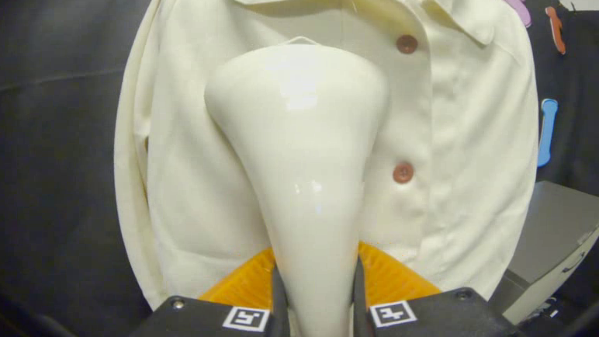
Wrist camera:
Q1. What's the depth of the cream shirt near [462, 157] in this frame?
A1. 167 mm

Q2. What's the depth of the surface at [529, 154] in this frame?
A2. 176 mm

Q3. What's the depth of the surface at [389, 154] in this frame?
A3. 163 mm

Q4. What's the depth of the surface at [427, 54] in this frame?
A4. 145 mm

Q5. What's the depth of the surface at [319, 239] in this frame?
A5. 104 mm

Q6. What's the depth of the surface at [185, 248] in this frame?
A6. 169 mm

